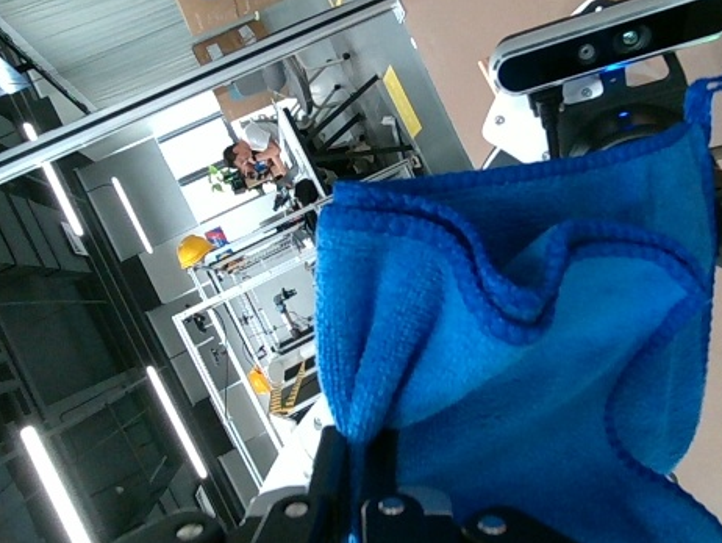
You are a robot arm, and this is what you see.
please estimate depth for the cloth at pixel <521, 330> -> 14 cm
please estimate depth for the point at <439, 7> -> 107 cm
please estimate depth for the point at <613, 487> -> 16 cm
